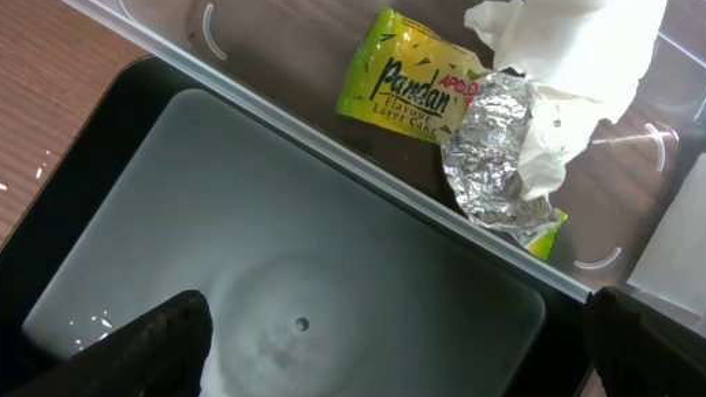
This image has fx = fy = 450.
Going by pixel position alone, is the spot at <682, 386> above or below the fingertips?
Below.
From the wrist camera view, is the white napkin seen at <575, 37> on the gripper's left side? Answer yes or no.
No.
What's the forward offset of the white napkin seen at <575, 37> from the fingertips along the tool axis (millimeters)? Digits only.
133
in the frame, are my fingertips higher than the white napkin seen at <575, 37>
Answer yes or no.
No.
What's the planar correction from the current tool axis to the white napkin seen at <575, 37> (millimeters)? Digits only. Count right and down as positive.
(80, -32)
